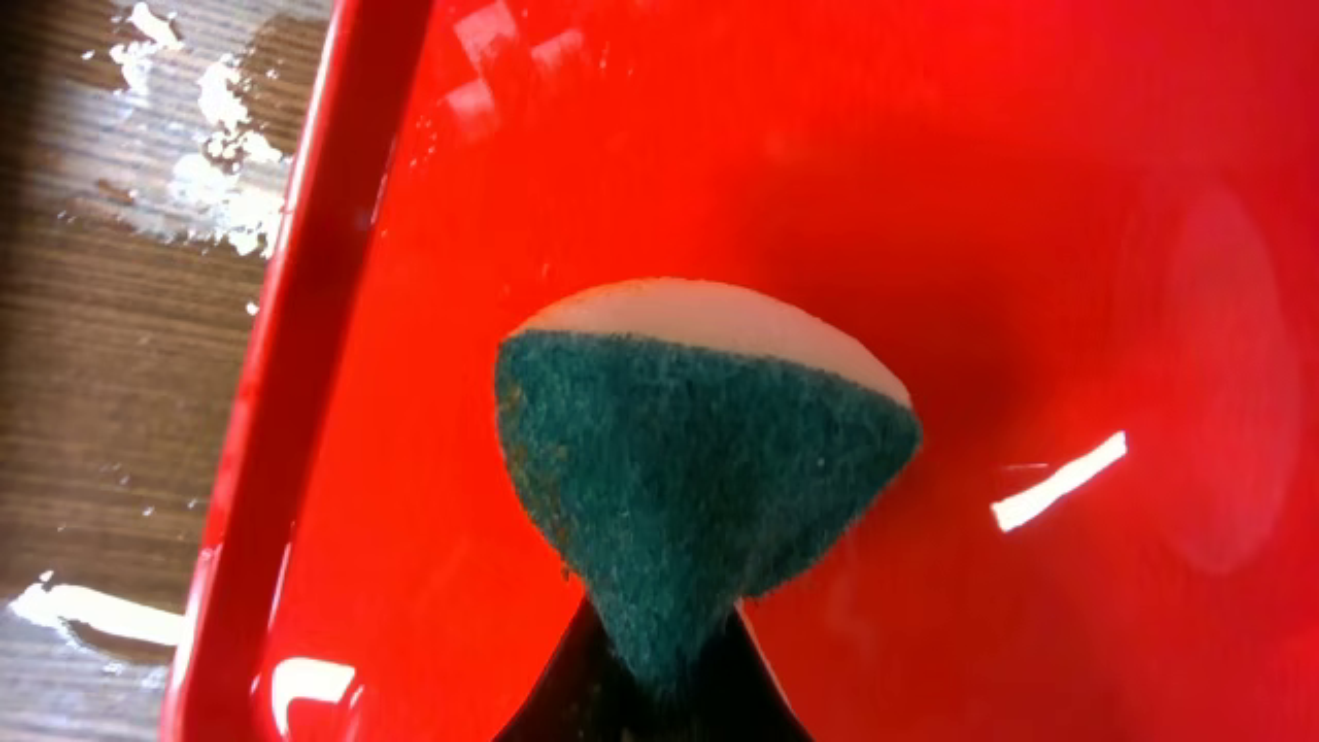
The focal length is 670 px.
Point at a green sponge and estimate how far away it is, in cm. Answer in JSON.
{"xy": [703, 460], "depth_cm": 7.0}
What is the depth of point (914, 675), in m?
0.178
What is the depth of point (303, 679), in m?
0.159
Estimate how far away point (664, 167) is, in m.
0.156
